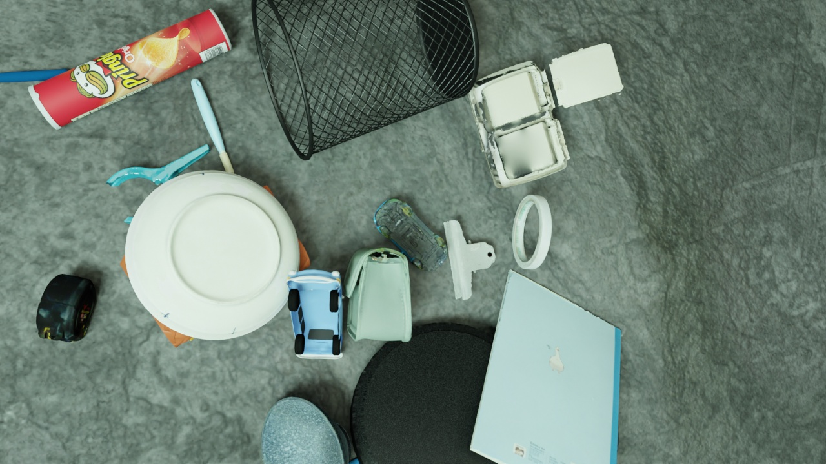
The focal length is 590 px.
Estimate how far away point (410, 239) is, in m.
0.721
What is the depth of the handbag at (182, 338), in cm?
66.1
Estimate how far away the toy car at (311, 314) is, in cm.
66.2
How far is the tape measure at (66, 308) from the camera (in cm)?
63.5
